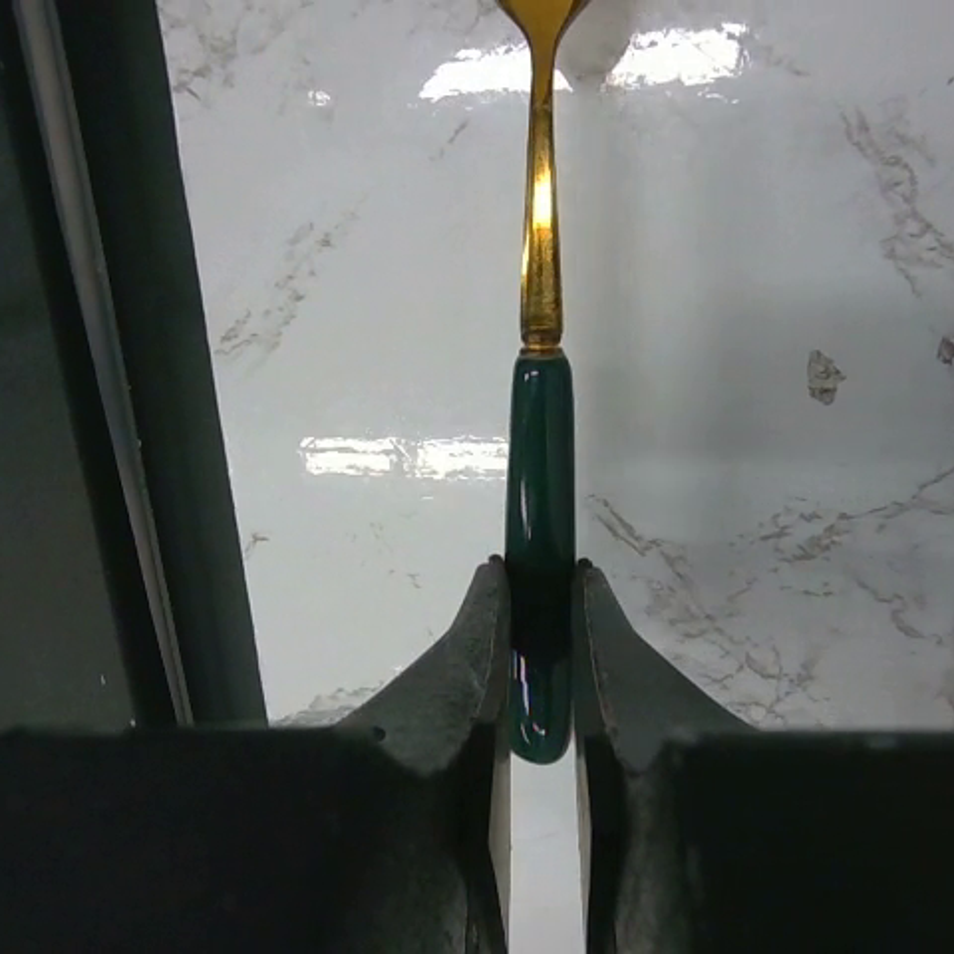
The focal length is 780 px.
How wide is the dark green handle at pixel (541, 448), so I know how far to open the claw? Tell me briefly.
12 millimeters
